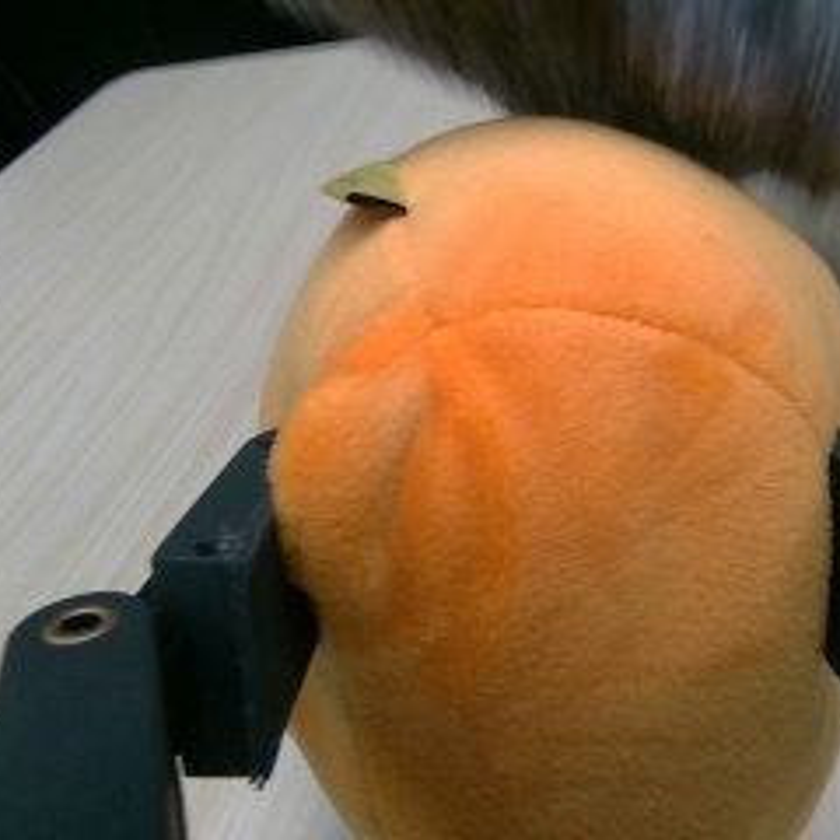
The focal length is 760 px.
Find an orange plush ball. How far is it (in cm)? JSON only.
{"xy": [568, 383], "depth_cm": 7.6}
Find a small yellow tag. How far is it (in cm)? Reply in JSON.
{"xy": [369, 187], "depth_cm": 8.8}
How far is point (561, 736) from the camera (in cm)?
7.8
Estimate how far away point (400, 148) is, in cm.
37.8
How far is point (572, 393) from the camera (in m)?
0.076
